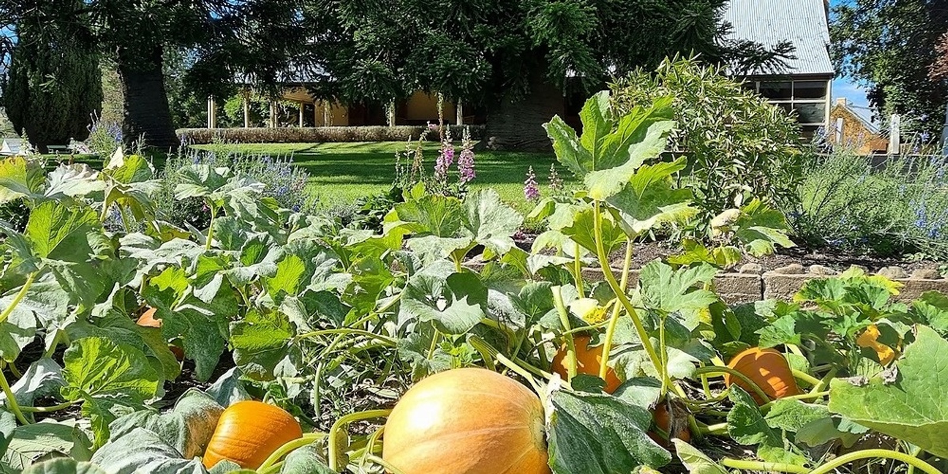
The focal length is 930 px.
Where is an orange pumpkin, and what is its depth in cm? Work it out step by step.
Location: (763, 374)
Edges: (730, 362), (799, 388)
Span in the image = √((799 − 730)² + (388 − 362)²) = 74 px
Actual span ≈ 22.0 cm
Distance from the camera = focal length × actual span / span in the image = 930 × 22.0 / 74 = 276.5 cm
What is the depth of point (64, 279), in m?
2.557
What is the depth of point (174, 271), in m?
2.772
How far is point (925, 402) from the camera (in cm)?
222.0
